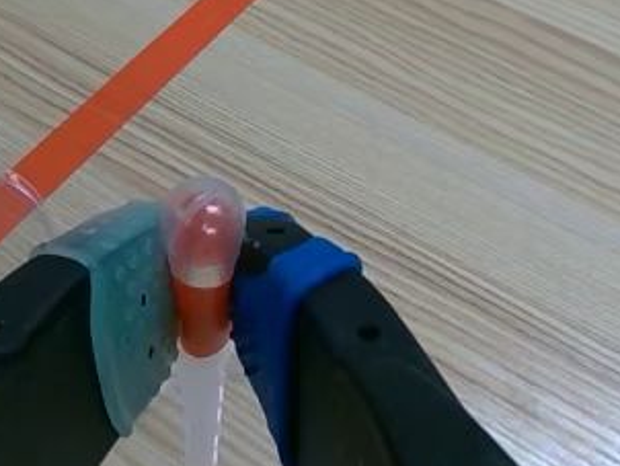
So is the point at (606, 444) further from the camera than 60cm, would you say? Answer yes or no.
No

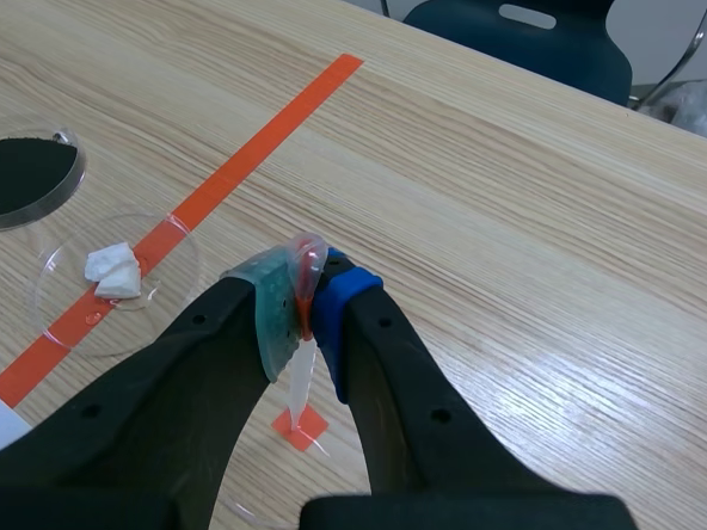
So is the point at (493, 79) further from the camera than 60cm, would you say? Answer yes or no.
No

